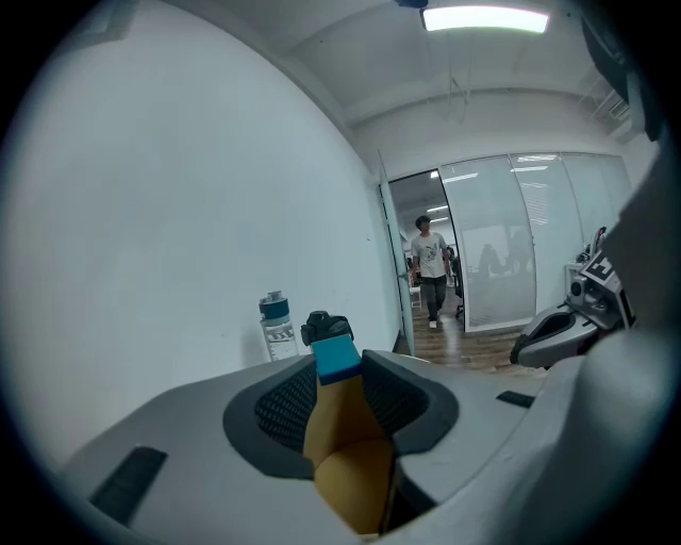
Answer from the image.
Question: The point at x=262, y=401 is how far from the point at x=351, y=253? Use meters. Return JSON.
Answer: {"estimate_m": 1.06}

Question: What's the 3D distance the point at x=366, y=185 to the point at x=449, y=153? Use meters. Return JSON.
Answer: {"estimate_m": 1.30}

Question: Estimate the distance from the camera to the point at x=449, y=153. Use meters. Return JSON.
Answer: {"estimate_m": 1.63}

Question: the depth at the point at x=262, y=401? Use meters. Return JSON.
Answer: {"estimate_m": 0.05}

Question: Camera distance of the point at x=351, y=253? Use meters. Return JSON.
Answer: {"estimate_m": 1.09}

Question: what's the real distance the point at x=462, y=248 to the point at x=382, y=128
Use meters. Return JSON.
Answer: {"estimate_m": 2.15}

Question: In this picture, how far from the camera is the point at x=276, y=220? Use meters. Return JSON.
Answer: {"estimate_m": 0.54}

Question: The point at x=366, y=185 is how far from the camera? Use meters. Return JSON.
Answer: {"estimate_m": 1.78}

